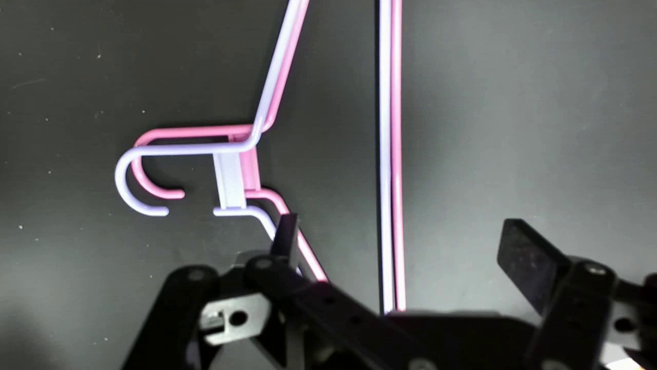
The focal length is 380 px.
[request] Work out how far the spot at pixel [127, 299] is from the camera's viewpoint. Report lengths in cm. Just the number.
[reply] 32.6
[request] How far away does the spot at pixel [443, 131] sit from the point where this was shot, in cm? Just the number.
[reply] 26.3
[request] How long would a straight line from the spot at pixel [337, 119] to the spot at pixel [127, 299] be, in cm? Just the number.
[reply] 24.0
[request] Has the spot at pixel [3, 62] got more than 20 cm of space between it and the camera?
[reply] Yep
